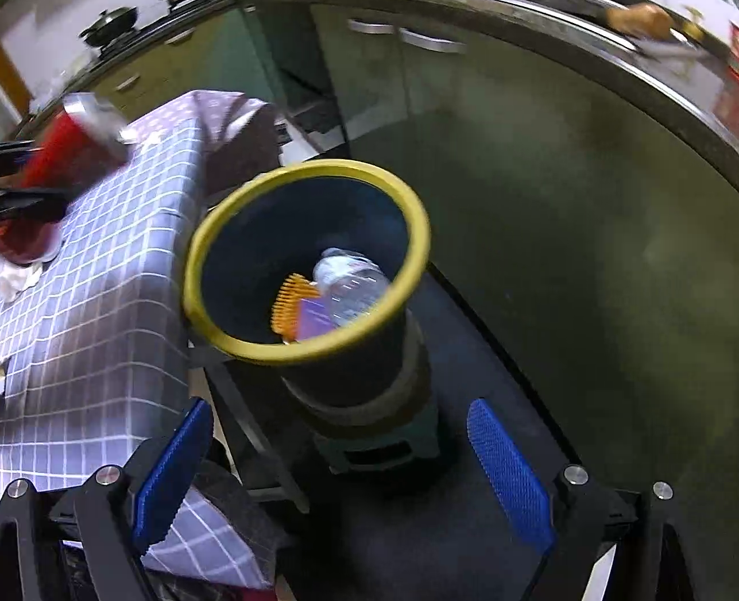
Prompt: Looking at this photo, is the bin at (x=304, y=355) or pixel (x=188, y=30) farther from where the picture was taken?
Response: Pixel (x=188, y=30).

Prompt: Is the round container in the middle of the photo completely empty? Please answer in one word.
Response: No

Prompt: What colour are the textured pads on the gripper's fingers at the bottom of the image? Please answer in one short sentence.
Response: The textured pads are blue.

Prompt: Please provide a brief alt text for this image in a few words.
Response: Gripper above a container in a kitchen

